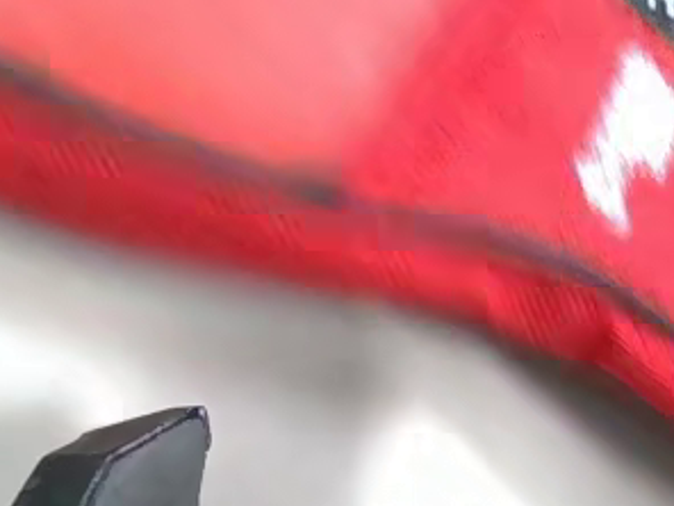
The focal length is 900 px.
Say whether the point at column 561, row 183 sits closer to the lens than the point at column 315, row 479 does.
No
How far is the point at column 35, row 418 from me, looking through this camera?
12.1 centimeters
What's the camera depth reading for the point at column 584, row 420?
17.7 centimeters
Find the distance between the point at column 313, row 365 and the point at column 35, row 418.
4.7 centimeters
